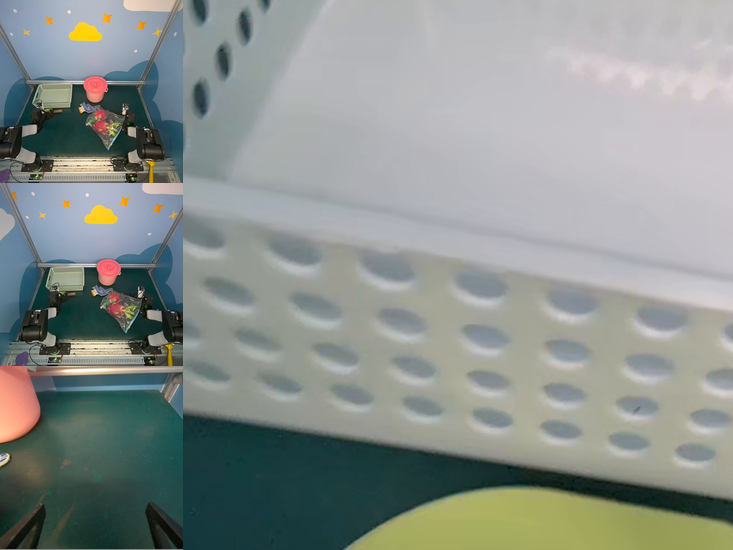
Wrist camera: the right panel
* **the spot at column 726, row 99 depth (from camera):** 23.3 cm
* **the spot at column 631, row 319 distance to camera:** 11.3 cm
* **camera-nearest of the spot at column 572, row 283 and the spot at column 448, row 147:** The spot at column 572, row 283
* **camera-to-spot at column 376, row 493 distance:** 17.1 cm
